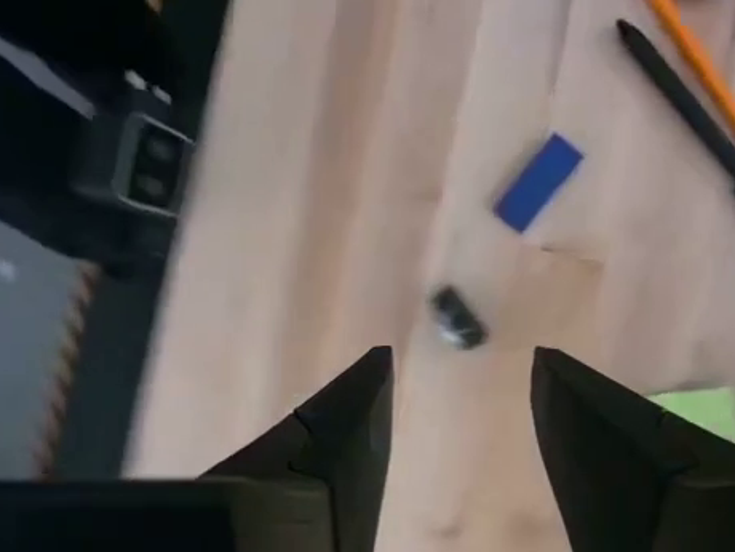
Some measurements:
- fingertip line-up move for the blue block located at (536, 181): Right: 4.7 centimeters and up: 1.2 centimeters
- approach-axis distance from the jaw tips to the blue block located at (536, 181): 17.1 centimeters
- measured fingertip distance to the small dark binder clip located at (457, 317): 15.7 centimeters
